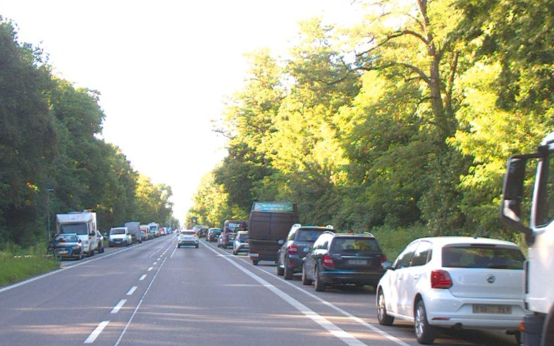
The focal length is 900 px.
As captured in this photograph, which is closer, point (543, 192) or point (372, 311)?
point (543, 192)

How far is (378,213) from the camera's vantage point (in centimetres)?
5425

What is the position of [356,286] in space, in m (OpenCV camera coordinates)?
(2.21, 3.02, 25.27)

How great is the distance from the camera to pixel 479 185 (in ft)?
109

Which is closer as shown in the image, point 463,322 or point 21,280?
point 463,322

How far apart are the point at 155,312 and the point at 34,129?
3533cm

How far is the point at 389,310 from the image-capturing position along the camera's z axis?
15015 mm

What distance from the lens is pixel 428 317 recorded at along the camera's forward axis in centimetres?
1244

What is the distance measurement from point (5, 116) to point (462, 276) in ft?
130

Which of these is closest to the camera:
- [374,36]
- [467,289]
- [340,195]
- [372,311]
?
[467,289]

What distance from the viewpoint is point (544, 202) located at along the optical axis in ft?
30.2

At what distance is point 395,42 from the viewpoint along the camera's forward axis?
41788 mm

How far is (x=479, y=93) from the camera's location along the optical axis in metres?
33.7

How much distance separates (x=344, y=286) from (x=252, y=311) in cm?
864

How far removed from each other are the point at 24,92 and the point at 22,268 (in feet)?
73.7

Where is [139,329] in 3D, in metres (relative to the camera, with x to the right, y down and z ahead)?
(-2.08, 2.27, 13.51)

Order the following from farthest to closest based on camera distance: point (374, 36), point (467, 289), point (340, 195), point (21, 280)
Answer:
point (340, 195) > point (374, 36) > point (21, 280) > point (467, 289)

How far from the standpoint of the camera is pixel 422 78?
133 ft

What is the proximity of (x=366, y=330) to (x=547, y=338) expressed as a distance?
545 centimetres

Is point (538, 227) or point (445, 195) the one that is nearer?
point (538, 227)

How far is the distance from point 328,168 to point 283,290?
154 feet

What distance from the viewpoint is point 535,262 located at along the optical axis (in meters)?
9.29

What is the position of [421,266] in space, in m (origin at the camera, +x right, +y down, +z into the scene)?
(2.03, 1.26, 12.91)
